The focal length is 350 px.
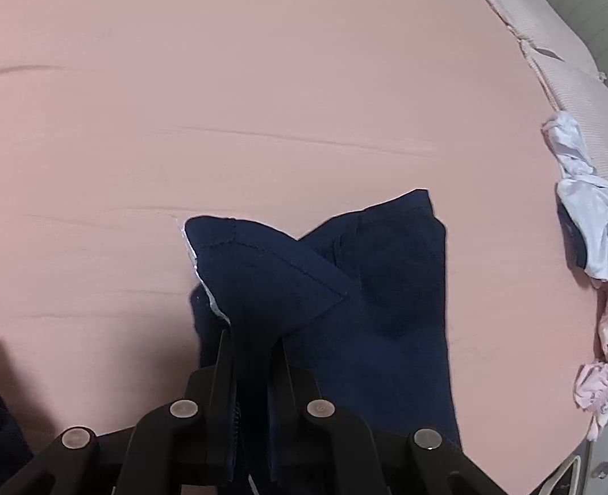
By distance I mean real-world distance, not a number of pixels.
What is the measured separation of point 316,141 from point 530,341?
0.941 feet

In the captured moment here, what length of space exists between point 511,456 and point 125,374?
34.2cm

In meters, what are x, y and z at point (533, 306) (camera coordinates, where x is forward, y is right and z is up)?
(0.311, 0.247, -0.060)

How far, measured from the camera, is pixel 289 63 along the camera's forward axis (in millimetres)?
265

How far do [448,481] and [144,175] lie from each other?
211 millimetres

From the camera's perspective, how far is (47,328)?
14.9 centimetres

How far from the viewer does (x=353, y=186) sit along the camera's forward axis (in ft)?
0.826

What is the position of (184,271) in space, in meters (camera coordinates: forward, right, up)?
(0.188, -0.067, -0.014)

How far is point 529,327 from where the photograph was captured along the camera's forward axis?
0.300 metres

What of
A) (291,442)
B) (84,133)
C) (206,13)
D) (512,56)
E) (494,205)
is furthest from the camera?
(512,56)

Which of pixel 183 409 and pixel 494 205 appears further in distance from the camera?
pixel 494 205

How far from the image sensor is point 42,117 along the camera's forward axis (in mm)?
176

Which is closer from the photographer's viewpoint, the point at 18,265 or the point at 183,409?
the point at 183,409

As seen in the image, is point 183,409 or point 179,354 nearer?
point 183,409

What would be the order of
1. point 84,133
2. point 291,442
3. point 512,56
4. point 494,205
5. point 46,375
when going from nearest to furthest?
point 291,442, point 46,375, point 84,133, point 494,205, point 512,56

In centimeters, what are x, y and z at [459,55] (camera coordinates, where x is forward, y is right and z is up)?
(39.1, 22.2, 25.5)

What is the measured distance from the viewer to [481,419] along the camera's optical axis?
243 mm

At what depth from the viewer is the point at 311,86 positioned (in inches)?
10.44

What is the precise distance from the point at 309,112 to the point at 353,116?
4.0cm

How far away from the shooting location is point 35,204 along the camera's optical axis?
163mm

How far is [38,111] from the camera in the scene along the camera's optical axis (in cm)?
17.5

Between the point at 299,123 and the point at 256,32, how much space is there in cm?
10.2

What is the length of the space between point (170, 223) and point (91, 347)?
8.5cm
